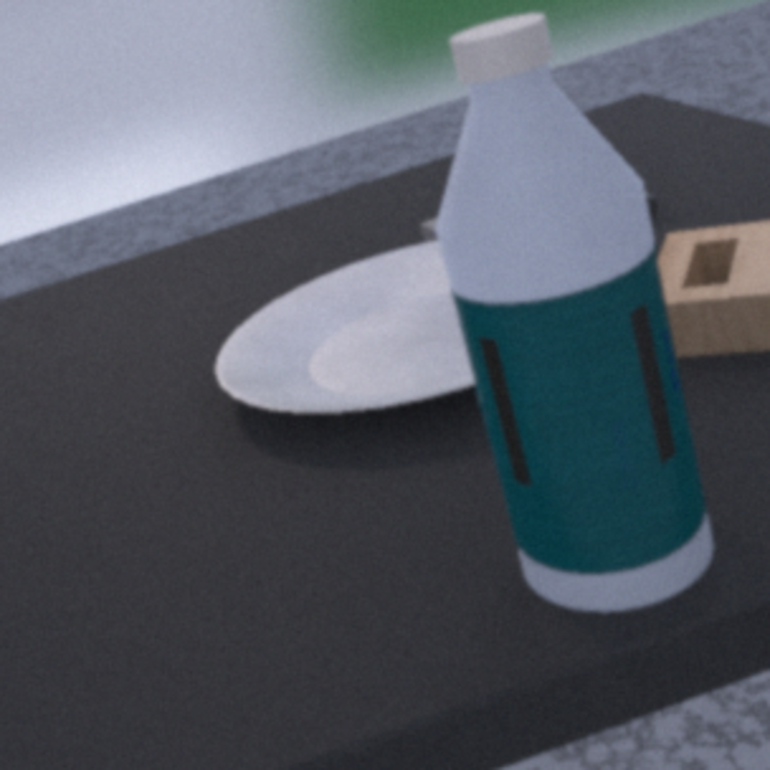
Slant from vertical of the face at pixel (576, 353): 0°
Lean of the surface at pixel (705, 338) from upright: 0°
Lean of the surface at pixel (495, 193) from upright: 29°
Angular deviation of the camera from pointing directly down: 66°
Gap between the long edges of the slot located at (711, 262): 2.2 cm
